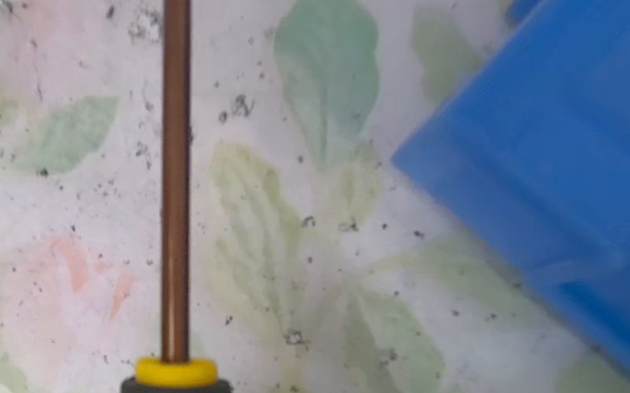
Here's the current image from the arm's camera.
The camera sees the point at [523, 203] at a depth of eleven centimetres.
The distance between the lens and the point at [69, 201] is fourteen centimetres.
Measured from the camera, the closer of the point at [535, 150] and the point at [130, 185] is the point at [535, 150].
